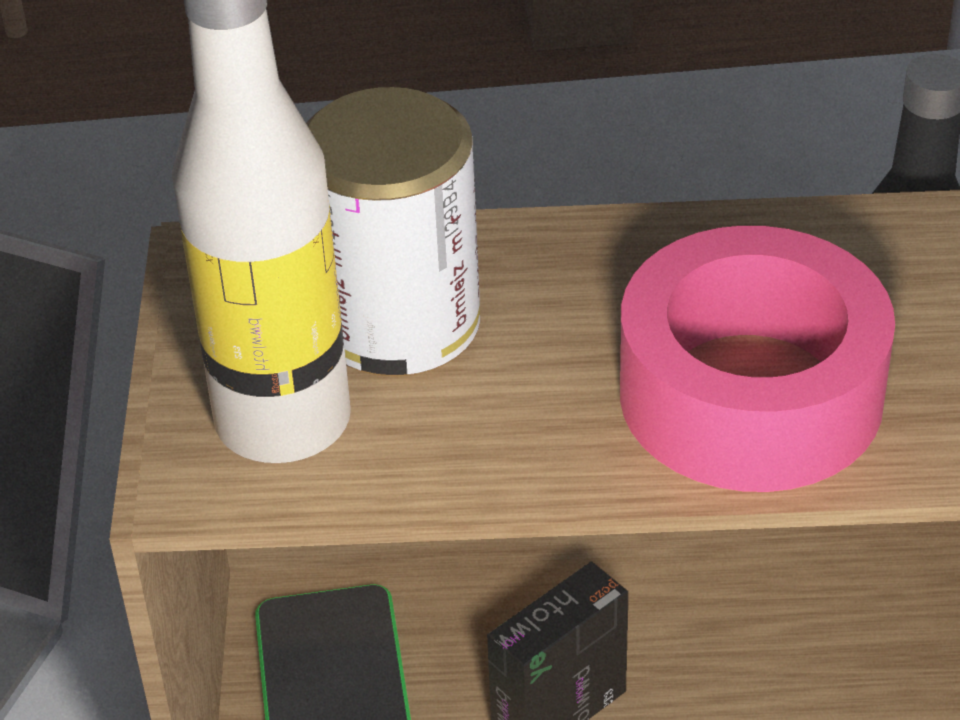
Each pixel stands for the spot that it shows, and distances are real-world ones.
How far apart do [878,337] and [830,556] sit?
33.6cm

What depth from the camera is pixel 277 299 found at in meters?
0.85

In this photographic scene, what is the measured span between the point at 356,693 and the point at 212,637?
82 mm

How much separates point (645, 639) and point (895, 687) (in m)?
0.14

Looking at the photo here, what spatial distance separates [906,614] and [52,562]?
1.536ft

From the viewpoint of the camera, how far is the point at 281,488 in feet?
2.98

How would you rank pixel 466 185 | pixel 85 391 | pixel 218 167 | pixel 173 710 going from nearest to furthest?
pixel 218 167
pixel 466 185
pixel 173 710
pixel 85 391

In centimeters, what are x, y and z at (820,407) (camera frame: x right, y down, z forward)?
(13.8, 1.9, 86.8)

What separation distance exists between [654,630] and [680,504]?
291mm

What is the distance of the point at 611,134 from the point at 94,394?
41.1 cm

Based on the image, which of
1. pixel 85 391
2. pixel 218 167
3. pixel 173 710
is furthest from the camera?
pixel 85 391

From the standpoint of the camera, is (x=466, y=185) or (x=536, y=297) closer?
(x=466, y=185)

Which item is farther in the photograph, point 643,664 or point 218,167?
point 643,664

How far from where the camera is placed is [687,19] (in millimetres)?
2760

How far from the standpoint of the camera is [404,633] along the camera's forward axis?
3.856ft

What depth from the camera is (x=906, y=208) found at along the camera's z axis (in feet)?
3.36

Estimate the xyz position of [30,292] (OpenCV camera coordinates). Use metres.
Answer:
(-0.238, -0.036, 1.140)

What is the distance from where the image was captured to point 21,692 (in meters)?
1.16

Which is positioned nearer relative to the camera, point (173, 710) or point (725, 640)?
point (173, 710)

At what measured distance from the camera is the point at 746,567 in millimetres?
1201

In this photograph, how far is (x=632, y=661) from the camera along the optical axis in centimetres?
115.7

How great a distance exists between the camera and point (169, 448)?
92.7 cm

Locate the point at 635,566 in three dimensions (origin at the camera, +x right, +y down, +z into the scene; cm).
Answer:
(8.7, 11.6, 120.4)
